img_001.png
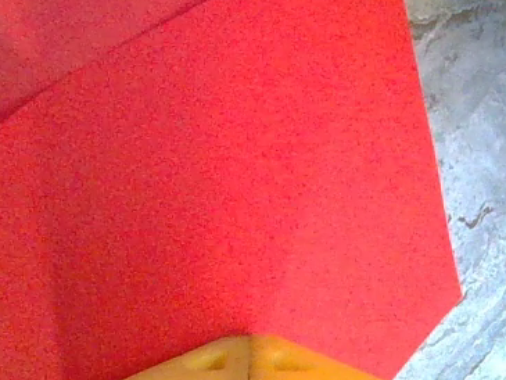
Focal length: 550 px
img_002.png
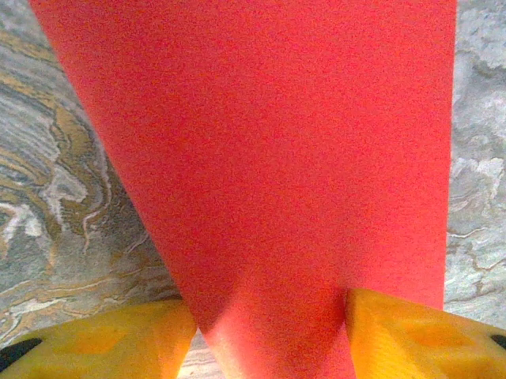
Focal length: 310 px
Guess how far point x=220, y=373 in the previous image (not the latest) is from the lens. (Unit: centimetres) 7.7 centimeters.
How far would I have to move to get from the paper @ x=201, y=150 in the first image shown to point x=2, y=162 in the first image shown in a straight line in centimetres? 2.8 centimeters.
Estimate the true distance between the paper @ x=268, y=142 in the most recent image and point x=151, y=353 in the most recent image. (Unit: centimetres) 5.6 centimeters.
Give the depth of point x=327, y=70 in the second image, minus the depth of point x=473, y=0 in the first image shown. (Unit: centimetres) -4.5 centimeters.
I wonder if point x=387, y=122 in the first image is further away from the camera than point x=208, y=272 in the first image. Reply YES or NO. YES.
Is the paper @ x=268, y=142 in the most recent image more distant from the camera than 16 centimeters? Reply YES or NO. NO.
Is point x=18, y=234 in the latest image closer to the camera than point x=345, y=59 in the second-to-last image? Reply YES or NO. YES.
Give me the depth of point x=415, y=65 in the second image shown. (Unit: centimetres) 8.0 centimeters.
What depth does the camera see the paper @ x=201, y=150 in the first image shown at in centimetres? 7.9 centimeters.
